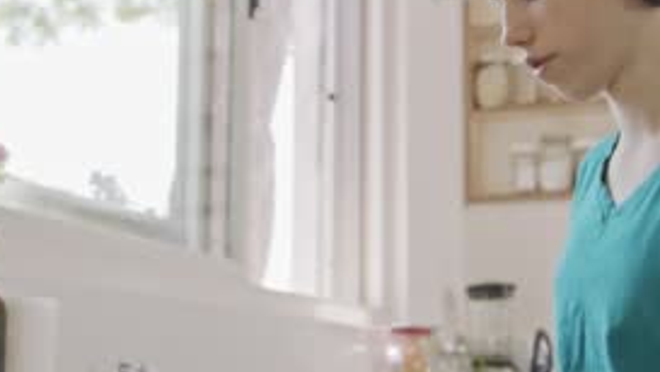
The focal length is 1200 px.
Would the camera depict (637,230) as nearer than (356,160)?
Yes

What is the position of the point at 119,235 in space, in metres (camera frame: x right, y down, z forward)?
(-0.34, 0.08, 1.94)

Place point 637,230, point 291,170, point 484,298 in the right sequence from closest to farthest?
point 637,230 < point 291,170 < point 484,298

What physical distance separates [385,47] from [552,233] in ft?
3.05

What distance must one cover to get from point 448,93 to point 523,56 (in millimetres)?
2526

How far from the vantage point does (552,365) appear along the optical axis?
364 centimetres

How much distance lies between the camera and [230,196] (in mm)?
2373

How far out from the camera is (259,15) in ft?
8.47

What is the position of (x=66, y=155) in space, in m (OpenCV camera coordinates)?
(-0.44, -0.05, 2.01)

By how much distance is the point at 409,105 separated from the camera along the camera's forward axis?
3317mm

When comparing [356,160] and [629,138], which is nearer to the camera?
[629,138]

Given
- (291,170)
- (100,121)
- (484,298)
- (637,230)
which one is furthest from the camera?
(484,298)

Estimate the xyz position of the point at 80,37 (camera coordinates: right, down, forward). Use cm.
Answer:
(-43, -25, 206)

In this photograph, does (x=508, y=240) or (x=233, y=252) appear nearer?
(x=233, y=252)

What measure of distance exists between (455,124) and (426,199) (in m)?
0.44

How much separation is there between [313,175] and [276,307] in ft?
2.35

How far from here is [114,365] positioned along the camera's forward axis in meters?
1.84

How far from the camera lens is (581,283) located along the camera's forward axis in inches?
47.0

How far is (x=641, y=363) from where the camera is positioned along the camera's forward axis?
3.52 feet

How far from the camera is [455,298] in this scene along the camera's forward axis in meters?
3.78

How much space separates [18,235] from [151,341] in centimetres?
37

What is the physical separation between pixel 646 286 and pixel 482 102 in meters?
2.84

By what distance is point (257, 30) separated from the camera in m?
2.58
